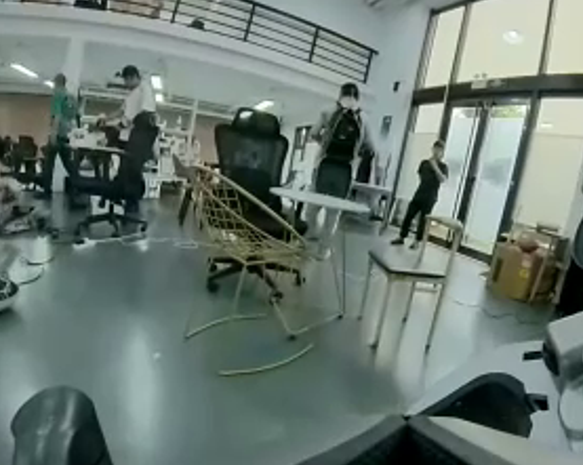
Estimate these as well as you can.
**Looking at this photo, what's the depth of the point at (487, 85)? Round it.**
3.7 metres

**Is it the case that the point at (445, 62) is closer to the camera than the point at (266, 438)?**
No

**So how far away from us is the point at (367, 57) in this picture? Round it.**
5.5 metres

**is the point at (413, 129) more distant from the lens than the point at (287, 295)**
Yes

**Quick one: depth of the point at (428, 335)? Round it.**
1.6 metres

